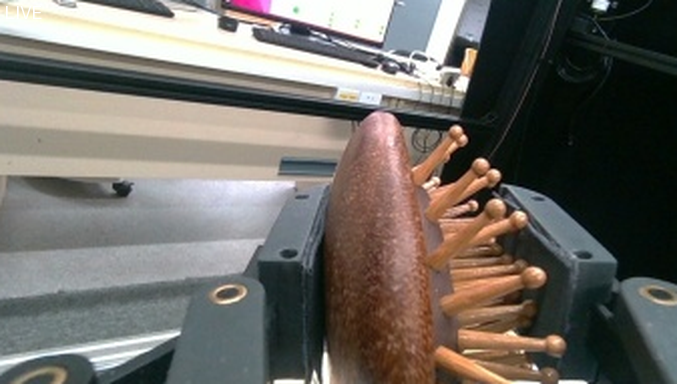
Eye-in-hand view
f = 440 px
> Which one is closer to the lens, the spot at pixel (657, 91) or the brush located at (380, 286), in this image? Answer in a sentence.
Pretty sure it's the brush located at (380, 286).
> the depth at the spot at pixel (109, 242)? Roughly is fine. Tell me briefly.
Somewhere near 59 inches.
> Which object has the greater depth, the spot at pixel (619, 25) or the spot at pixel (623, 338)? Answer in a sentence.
My answer is the spot at pixel (619, 25).
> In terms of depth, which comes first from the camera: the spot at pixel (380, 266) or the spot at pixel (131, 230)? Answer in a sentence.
The spot at pixel (380, 266) is closer.
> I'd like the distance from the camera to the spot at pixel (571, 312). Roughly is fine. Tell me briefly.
Somewhere near 3 inches.
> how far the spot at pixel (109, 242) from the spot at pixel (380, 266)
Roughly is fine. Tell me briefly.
Estimated: 64 inches.
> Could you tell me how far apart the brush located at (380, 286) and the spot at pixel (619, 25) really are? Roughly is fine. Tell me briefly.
Estimated: 58 inches.
